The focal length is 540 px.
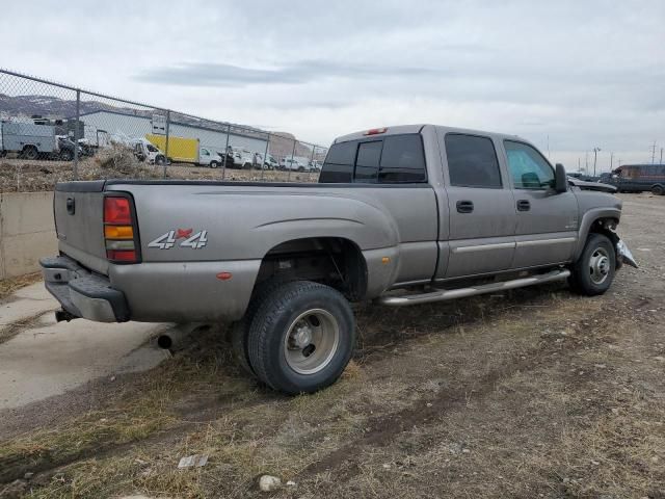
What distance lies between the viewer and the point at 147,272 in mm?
3139

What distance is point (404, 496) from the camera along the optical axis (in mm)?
2584

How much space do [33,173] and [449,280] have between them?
6919 millimetres

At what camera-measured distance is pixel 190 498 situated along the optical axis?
2555 millimetres

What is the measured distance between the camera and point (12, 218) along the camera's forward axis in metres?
7.05

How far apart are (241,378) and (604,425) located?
2444 millimetres

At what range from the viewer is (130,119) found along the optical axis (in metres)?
9.66

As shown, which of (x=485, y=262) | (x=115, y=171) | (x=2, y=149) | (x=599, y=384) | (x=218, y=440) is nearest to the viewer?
(x=218, y=440)

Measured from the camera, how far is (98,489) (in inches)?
104

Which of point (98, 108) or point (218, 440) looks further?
point (98, 108)

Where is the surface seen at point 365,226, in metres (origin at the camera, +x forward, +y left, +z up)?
(3.91, -0.24, 0.17)

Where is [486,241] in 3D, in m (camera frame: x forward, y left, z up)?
(4.92, -1.40, 0.07)

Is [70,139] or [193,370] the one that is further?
[70,139]

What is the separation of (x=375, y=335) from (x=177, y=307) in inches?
92.8

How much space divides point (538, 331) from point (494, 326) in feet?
1.37

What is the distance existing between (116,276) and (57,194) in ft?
4.85

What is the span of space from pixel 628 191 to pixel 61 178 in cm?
3644

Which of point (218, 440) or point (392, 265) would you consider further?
point (392, 265)

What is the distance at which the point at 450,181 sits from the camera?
4.70 meters

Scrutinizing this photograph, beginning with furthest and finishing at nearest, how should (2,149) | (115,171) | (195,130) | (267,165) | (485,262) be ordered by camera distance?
(267,165) → (195,130) → (115,171) → (2,149) → (485,262)

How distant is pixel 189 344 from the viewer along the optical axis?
179 inches

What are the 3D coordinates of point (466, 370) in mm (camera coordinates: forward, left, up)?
(4230, -1040, -943)

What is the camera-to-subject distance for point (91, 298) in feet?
10.4
